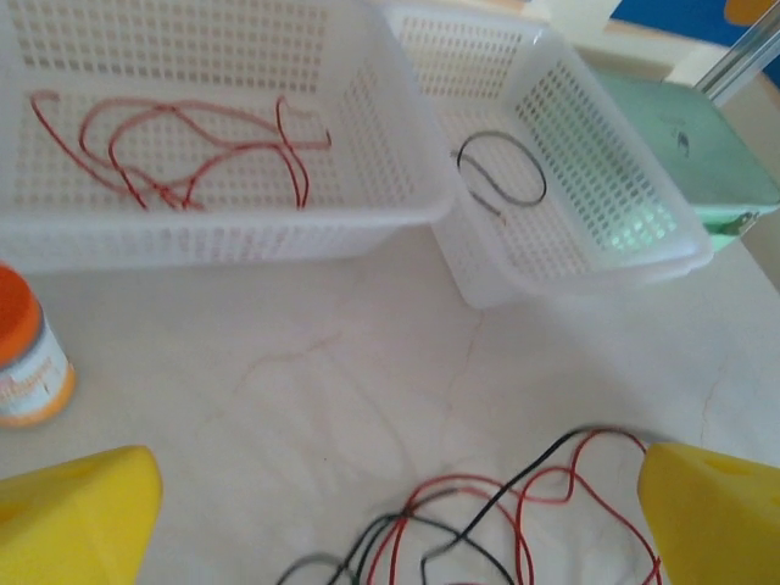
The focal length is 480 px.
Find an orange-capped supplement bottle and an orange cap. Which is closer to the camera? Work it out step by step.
Orange-capped supplement bottle: at (37, 371), depth ≈ 24.1 cm
Orange cap: at (20, 311), depth ≈ 21.6 cm
Compare the depths: 21.6 < 24.1
Answer: orange cap
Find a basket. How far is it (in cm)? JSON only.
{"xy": [326, 55], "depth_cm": 46.8}
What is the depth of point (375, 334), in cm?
39.7
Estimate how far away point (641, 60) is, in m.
0.671
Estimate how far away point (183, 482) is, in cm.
29.7
